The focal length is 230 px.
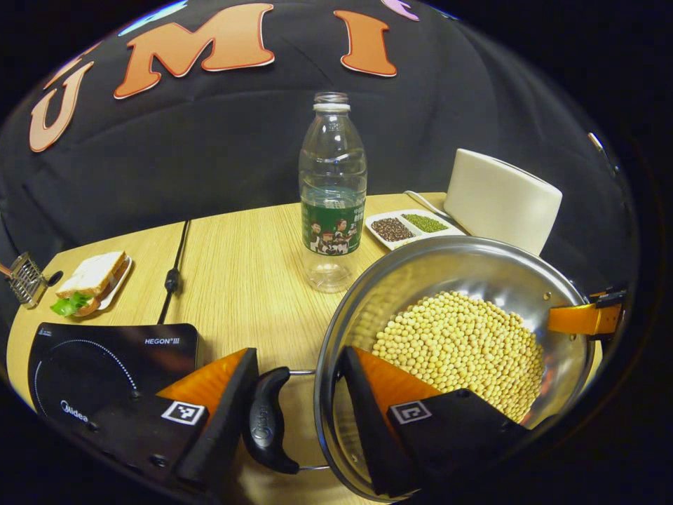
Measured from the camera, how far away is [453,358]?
0.155 meters

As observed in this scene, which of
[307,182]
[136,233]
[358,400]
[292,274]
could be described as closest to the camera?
[358,400]

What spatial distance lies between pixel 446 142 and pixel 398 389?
23.82 inches

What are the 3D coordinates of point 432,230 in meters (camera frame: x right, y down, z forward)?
(0.160, -0.040, 0.343)

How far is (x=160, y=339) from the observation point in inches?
4.77

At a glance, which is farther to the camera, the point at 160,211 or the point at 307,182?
the point at 160,211

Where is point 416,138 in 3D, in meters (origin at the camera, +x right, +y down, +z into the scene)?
(0.205, -0.305, 0.452)

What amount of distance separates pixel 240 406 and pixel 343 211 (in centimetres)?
16.7

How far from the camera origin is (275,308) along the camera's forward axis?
21.9cm

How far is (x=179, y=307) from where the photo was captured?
0.200 metres

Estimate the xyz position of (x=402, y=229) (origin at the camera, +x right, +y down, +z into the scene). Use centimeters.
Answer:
(10.2, -4.0, 33.4)

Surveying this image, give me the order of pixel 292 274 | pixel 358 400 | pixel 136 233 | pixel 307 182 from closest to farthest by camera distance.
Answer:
1. pixel 358 400
2. pixel 307 182
3. pixel 292 274
4. pixel 136 233

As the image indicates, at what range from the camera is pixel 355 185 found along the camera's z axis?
6.68 inches

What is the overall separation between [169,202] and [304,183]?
405 millimetres

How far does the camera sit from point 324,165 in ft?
0.518

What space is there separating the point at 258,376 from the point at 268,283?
0.140 meters

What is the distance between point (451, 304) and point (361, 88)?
1.525 feet

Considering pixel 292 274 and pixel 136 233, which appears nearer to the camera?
pixel 292 274

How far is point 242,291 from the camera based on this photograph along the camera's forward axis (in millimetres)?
234

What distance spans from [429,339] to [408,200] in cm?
38.3

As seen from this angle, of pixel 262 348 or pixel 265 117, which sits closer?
pixel 262 348

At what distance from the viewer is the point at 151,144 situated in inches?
11.12

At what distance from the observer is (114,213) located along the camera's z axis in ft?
1.089
